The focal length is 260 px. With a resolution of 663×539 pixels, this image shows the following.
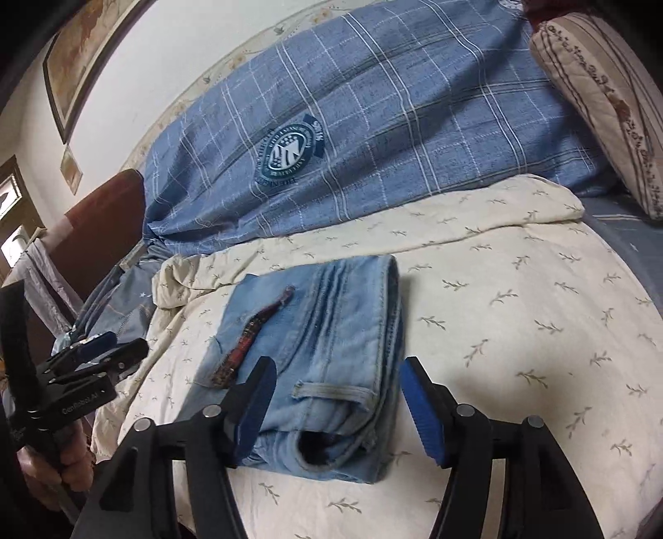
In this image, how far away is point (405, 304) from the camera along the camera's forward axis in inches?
9.72

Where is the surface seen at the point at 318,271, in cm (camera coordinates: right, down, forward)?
(-1.7, -2.0, 24.1)

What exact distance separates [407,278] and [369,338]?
0.353ft

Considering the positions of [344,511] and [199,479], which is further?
[344,511]

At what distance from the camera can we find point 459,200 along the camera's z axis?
0.311 meters

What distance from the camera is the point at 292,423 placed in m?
0.141

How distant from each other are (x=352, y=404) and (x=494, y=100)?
470 millimetres

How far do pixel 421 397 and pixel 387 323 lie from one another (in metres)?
0.119

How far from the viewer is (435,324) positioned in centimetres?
21.3

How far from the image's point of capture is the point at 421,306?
0.769 ft

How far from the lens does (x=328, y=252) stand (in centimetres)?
37.7

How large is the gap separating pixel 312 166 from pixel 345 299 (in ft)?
0.993

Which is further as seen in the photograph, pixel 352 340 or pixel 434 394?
pixel 352 340

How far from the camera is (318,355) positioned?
19.0cm

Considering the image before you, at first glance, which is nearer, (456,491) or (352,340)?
(456,491)

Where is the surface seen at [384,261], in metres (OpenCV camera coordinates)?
(0.042, -0.027, 0.219)

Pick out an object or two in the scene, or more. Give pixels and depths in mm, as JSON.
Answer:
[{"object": "folded jeans", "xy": [332, 344], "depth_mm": 194}]

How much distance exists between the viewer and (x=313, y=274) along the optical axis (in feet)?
0.792
